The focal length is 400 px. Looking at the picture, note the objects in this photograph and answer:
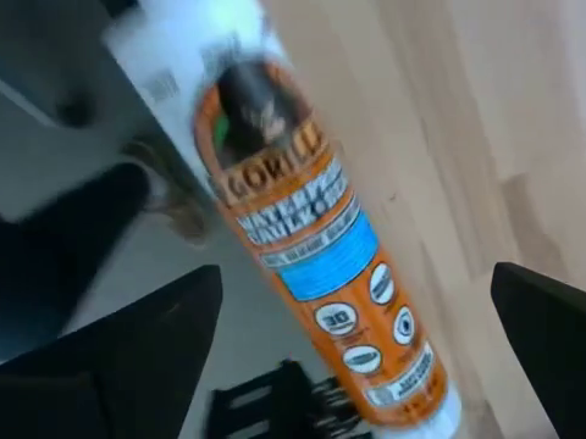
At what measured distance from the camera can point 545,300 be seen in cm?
8.1

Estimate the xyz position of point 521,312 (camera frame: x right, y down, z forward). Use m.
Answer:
(0.054, 0.022, 0.089)

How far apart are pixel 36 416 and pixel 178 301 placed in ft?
0.117

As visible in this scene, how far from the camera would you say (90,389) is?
0.059 m

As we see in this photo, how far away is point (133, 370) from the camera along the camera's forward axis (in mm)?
69

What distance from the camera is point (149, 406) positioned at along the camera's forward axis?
0.075 metres

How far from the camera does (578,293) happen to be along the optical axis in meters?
0.079

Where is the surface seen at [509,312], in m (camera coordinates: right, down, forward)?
(0.054, 0.023, 0.094)

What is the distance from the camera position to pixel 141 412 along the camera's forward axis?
72mm

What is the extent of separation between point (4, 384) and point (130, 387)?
0.025 meters

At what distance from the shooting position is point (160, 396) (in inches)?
3.06

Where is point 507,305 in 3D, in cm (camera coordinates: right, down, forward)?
(5.4, 2.2, 9.6)

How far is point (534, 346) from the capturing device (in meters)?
0.085

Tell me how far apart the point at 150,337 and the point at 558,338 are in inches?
3.17

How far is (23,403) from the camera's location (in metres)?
0.049
